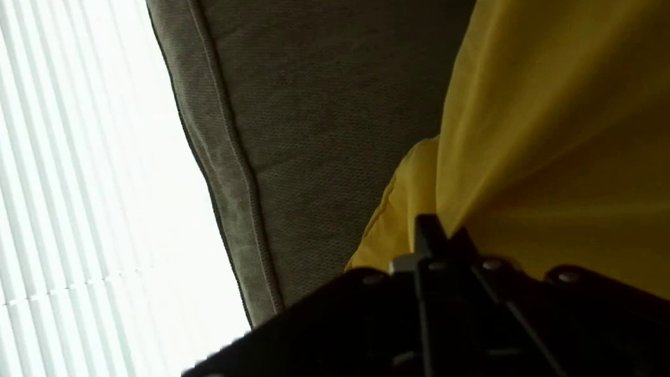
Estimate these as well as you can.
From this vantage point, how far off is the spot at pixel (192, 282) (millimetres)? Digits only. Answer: 530
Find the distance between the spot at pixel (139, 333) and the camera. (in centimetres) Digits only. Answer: 52
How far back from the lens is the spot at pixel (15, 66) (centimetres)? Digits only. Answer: 51
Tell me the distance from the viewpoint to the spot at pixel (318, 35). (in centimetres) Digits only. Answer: 38
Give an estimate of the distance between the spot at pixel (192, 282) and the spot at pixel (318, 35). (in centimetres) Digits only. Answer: 31
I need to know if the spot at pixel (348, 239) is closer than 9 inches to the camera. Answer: no
